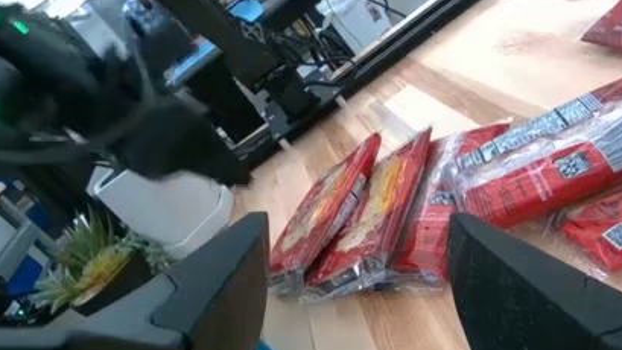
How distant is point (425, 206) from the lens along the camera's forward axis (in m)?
0.37

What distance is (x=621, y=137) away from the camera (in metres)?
0.28

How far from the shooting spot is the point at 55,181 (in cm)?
70.9

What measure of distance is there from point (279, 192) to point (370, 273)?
0.29 m

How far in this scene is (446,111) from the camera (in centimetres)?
50.5

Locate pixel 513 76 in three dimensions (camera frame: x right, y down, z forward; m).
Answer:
(0.201, -0.097, 0.479)

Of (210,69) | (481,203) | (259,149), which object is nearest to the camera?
(481,203)

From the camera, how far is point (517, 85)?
45.9 cm

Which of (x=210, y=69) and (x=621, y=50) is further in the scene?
(x=210, y=69)

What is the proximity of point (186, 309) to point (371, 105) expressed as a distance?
0.60 m

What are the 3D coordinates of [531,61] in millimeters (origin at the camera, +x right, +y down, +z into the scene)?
(219, -113, 479)

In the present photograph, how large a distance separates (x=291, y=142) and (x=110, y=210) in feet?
0.88

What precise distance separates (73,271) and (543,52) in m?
0.60

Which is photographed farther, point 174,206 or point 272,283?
point 174,206

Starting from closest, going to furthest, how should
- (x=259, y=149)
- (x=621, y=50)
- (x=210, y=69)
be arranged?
1. (x=621, y=50)
2. (x=259, y=149)
3. (x=210, y=69)

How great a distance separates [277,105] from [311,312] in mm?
433

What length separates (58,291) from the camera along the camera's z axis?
60.9cm

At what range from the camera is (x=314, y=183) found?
57.6 cm

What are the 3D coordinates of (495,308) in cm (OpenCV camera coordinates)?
(3.1, 2.2, 8.2)

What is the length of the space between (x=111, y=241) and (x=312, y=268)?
366 mm

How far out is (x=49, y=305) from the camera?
0.62m

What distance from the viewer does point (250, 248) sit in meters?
0.09
